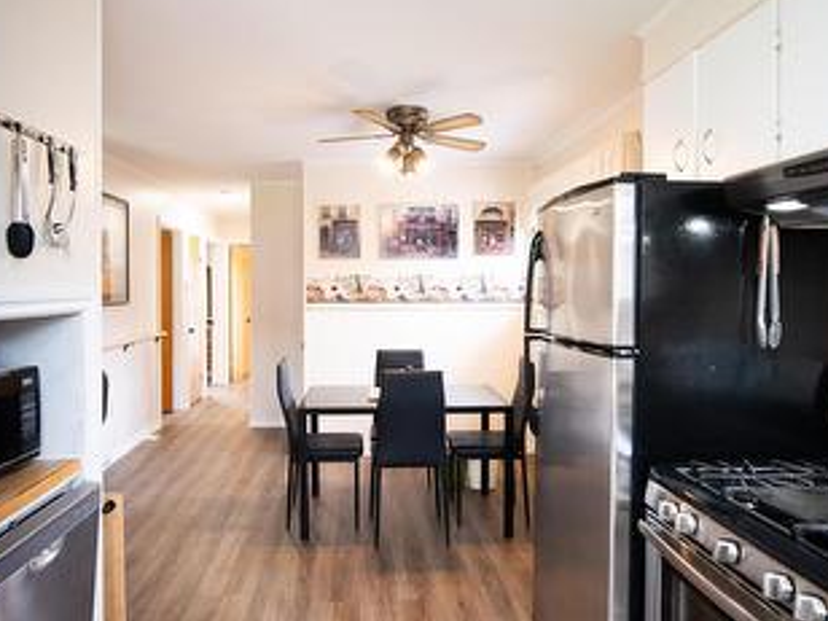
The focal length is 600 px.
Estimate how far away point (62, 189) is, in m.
1.63
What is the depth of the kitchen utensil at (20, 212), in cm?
143.5
